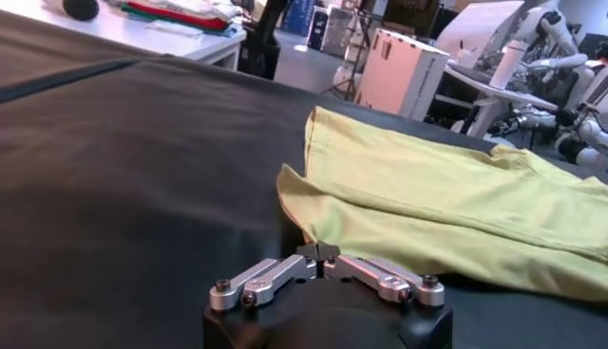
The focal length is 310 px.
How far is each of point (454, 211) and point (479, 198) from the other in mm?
71

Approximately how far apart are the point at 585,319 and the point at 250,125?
0.393 m

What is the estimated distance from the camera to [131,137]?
326 mm

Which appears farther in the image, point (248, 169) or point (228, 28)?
point (228, 28)

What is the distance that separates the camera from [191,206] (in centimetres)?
25.8

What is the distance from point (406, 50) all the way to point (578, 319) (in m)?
1.210

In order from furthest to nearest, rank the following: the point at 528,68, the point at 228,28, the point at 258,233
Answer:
the point at 528,68 → the point at 228,28 → the point at 258,233

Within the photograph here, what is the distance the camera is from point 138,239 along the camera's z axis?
21.6cm

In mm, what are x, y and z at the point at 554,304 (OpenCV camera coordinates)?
(210, 109, 259)

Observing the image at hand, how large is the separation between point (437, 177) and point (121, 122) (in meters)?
0.393

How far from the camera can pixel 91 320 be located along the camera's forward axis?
6.41 inches

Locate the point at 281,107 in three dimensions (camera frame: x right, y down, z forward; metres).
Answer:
(-0.037, -0.109, 0.502)

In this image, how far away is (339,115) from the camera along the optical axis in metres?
0.515

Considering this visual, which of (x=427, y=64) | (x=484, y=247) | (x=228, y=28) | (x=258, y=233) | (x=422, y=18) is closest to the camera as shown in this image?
(x=258, y=233)

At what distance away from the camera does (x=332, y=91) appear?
3.754m

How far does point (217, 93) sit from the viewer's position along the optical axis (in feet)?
1.602

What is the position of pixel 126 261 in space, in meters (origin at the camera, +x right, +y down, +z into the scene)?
(-0.114, 0.055, 0.199)

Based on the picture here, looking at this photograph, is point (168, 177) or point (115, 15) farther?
point (115, 15)

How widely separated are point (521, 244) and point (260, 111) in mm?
366

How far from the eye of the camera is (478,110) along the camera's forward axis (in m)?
2.255

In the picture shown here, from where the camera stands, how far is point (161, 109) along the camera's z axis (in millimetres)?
398

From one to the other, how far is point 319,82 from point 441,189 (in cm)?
379.9

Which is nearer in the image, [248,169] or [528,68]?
[248,169]
